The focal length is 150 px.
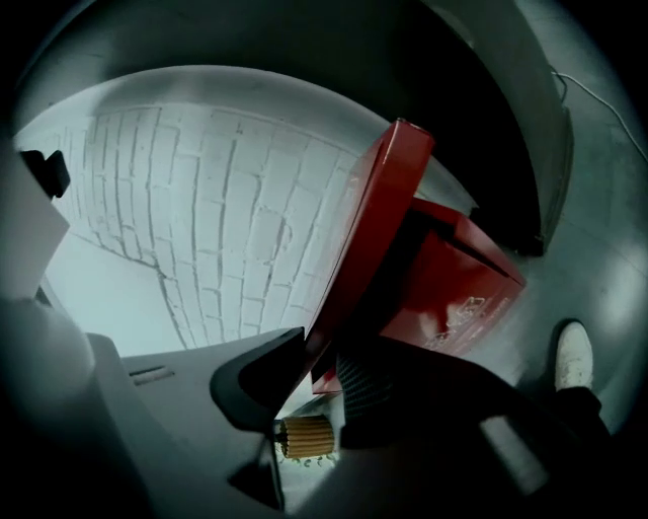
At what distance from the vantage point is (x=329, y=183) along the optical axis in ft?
0.91

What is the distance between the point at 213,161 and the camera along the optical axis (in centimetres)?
21.6

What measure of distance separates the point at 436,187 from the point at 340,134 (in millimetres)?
238

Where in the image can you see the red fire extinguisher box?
(457,295)

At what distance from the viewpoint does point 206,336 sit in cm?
44.7

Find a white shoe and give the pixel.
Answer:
(575, 355)

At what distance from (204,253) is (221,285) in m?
0.10

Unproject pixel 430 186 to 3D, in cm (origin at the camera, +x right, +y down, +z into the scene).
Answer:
(23.3, -15.5, 27.8)

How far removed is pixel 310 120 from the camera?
0.667 ft

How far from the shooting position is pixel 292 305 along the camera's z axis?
1.393 ft

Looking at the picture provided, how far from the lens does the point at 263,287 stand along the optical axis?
0.38 m

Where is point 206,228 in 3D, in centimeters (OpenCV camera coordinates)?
(-25.2, -6.0, 27.5)

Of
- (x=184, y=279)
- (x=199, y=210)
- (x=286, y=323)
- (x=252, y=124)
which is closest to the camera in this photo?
(x=252, y=124)

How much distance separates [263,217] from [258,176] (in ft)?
0.26

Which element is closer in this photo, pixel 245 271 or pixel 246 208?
pixel 246 208

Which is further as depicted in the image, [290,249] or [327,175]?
[290,249]

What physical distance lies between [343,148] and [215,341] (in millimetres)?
722

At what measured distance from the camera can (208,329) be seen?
0.43 metres

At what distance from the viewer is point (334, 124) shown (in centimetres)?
20.8
